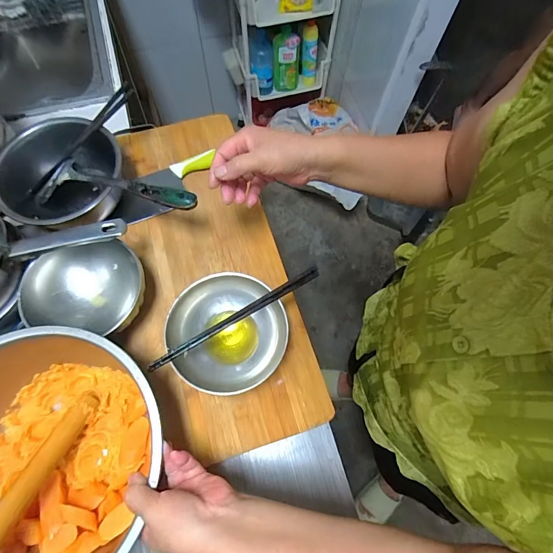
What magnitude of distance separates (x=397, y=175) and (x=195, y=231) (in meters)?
0.316

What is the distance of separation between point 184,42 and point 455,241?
136.2cm

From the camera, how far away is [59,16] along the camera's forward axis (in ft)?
3.086

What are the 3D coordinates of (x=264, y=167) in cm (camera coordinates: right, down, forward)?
(-1.3, -12.0, 37.7)

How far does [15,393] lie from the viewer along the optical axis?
444 millimetres

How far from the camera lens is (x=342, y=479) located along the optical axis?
0.449 m

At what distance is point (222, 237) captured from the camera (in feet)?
1.800

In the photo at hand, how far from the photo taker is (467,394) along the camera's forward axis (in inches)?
9.63

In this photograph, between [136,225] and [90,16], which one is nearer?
[136,225]

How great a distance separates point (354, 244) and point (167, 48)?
1.029 metres

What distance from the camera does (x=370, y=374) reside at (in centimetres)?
47.4

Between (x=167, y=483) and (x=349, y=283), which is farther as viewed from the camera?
(x=349, y=283)

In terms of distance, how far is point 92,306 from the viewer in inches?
18.88

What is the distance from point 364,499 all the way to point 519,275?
43.91 inches

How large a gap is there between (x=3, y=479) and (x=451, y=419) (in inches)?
20.02

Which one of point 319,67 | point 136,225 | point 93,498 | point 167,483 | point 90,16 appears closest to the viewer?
point 167,483

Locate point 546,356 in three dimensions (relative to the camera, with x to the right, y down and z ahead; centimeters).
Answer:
(15.8, 4.7, 19.9)

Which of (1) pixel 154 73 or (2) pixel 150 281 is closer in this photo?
(2) pixel 150 281

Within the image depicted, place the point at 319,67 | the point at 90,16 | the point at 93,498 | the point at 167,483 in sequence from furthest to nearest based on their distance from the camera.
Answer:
the point at 319,67 > the point at 90,16 > the point at 93,498 > the point at 167,483

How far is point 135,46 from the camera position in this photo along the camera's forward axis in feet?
3.938

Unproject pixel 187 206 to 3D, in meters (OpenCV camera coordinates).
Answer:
(-0.115, -0.091, 0.445)

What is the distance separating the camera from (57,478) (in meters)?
0.401

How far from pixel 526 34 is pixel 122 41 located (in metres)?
1.858
